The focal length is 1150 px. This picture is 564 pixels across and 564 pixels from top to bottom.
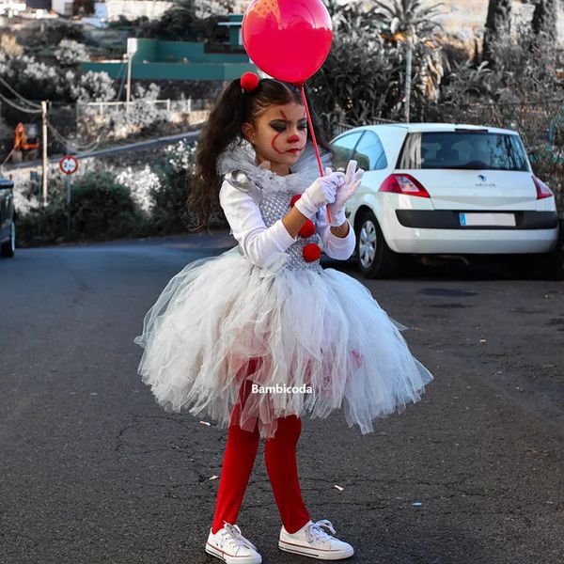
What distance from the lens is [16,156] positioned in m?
59.2

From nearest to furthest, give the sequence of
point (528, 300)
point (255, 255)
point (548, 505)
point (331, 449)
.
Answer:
point (255, 255)
point (548, 505)
point (331, 449)
point (528, 300)

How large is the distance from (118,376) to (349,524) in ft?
9.86

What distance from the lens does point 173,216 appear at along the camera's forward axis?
132 ft

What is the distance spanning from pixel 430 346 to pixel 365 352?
425 centimetres

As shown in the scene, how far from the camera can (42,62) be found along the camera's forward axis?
7044cm

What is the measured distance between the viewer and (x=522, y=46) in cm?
3428

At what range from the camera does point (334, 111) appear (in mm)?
27734

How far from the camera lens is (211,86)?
217ft

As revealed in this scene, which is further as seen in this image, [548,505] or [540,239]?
[540,239]

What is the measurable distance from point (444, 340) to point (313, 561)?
4.56 meters

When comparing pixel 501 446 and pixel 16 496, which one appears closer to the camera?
pixel 16 496

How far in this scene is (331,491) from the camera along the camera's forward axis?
468 centimetres

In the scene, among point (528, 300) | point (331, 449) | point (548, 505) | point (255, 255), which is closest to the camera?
point (255, 255)

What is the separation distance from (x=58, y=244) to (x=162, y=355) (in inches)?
1603

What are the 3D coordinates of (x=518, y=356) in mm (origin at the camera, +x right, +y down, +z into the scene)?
(1563, 494, 7613)

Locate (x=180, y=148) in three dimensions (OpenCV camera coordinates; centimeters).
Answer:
(-358, -475, 4078)

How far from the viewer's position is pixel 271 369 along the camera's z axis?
373 centimetres

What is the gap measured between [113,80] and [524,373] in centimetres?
6316

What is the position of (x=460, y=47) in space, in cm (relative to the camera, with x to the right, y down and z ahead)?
(1020, -1343, 6594)

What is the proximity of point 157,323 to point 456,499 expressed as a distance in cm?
139

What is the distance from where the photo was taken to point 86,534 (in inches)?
163

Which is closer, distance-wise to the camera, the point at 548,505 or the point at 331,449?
the point at 548,505
